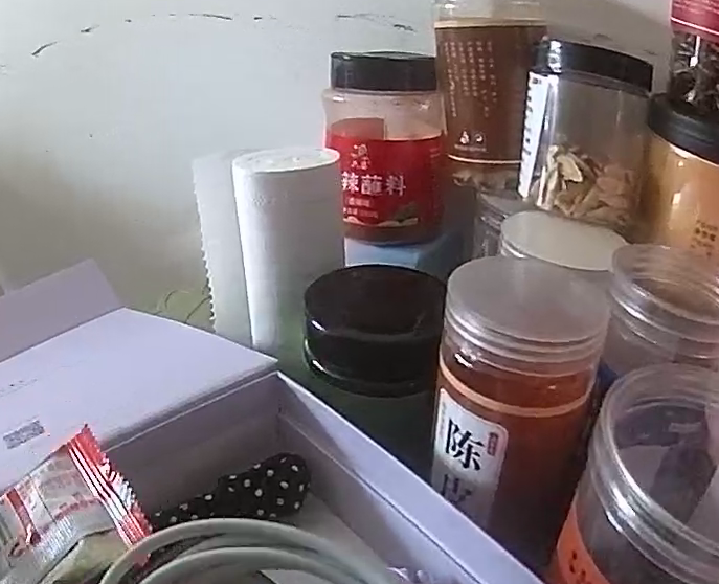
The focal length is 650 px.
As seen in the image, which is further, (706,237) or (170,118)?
(170,118)

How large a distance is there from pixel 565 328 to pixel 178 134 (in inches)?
15.05

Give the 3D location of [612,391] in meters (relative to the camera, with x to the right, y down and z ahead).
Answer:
(0.081, 0.027, 0.192)

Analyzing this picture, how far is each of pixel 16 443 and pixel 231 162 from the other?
17.2cm

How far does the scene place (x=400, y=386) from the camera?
279mm

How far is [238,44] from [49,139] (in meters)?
0.254

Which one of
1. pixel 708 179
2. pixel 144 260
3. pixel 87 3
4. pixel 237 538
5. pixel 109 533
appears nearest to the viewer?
pixel 237 538

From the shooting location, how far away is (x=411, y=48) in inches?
14.98

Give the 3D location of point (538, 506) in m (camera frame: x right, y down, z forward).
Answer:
(0.072, 0.080, 0.236)

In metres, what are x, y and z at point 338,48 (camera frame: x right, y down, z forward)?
(-0.009, -0.162, 0.404)

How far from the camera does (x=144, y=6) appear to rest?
1.500ft

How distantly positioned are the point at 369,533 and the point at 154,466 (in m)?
0.098

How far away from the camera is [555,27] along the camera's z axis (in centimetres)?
33.4

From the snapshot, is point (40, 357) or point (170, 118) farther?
point (170, 118)

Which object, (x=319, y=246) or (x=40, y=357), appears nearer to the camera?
(x=319, y=246)

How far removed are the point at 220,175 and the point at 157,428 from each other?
0.136 metres

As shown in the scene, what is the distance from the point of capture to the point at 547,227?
0.923 feet

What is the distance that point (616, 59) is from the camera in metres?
0.267

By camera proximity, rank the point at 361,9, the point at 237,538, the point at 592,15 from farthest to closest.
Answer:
the point at 361,9 > the point at 592,15 > the point at 237,538

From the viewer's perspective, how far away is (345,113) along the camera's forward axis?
359 millimetres

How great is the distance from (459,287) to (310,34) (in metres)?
0.255

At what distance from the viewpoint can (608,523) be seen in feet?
0.555

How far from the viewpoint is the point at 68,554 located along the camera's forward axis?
0.469 ft
